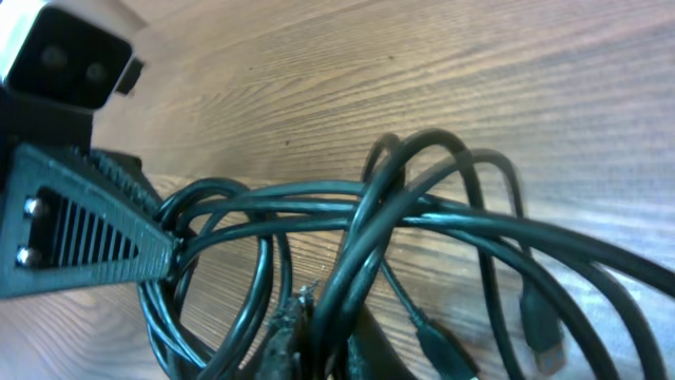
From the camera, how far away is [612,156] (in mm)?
177

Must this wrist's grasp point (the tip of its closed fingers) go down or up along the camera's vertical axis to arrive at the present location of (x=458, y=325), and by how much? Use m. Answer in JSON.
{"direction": "down", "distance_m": 0.039}

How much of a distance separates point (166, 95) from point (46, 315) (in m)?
0.345

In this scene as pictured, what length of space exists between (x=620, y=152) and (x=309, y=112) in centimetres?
23.6

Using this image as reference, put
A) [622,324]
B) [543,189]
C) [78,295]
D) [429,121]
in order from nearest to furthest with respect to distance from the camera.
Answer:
1. [622,324]
2. [543,189]
3. [429,121]
4. [78,295]

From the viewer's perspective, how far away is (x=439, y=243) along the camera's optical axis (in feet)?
0.679

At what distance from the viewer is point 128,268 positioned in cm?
13.5

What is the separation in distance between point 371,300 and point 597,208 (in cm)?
13.2

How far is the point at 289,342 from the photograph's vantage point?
66 millimetres

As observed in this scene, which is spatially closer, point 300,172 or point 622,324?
point 622,324

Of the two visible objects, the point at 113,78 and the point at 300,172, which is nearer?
the point at 113,78

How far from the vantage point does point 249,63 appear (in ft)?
1.433

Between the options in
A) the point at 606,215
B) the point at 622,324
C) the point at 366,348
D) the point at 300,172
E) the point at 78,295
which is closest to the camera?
the point at 366,348

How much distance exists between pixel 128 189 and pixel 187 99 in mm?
383

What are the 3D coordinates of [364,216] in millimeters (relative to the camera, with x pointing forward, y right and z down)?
(83, 7, 7)

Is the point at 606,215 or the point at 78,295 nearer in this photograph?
the point at 606,215

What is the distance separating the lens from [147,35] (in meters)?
0.762

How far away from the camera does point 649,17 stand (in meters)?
0.198

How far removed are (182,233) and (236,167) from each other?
221mm

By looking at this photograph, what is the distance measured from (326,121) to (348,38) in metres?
0.102

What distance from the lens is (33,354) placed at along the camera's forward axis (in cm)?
41.4

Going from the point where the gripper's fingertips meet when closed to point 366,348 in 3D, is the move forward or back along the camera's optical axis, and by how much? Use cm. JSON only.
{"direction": "back", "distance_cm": 3.1}

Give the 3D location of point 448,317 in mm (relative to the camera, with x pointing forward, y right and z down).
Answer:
(187, 62, 70)

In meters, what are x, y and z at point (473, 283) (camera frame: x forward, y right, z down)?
(0.187, 0.076, 0.052)

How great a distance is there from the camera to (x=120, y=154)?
0.584ft

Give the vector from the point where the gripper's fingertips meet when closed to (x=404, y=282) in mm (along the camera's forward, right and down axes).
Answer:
(113, 43, 22)

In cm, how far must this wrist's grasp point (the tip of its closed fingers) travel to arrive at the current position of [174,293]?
7.8
